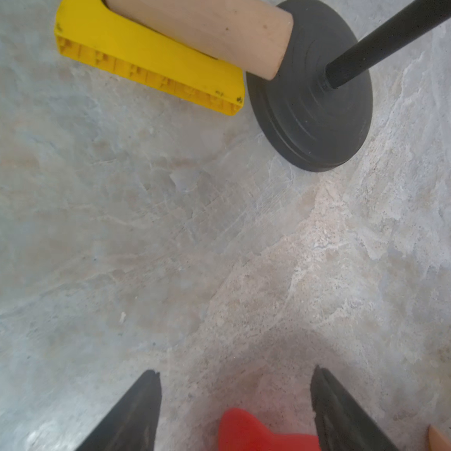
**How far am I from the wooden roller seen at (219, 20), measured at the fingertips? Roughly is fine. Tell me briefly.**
About 15 cm.

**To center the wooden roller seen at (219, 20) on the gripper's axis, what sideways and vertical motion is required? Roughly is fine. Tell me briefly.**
You'd move 1 cm left and 12 cm up.

